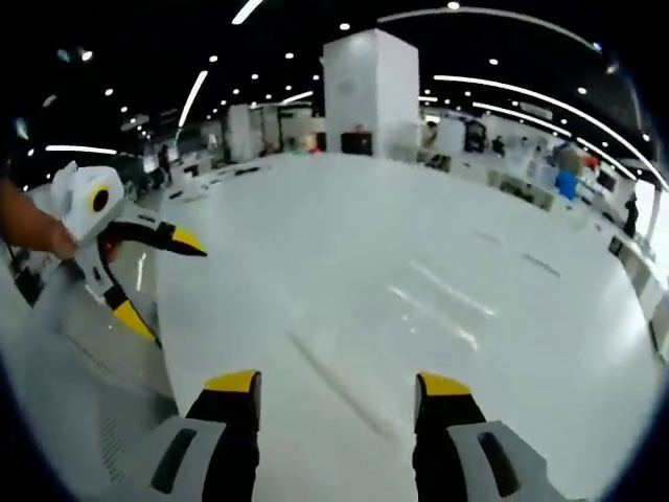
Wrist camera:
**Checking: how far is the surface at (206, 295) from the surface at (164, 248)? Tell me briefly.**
10.0 centimeters

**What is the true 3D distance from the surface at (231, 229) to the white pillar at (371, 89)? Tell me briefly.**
About 219.3 centimeters.

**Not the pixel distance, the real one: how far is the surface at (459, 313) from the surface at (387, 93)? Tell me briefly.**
roughly 239.9 centimeters

